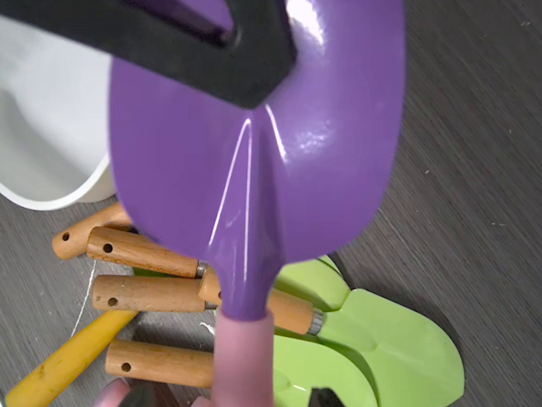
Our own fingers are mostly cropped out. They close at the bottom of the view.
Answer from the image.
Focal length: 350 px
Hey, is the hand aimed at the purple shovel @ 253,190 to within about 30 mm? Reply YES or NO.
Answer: NO.
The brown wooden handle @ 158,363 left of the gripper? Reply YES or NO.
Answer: YES.
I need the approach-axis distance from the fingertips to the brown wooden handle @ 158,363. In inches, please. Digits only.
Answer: 4.4
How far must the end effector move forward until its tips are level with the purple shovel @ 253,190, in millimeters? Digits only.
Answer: 23
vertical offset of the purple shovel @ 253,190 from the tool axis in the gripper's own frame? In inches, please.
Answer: up by 1.9
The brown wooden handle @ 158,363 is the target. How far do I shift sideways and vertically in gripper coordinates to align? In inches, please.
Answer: left by 2.2 and down by 4.5
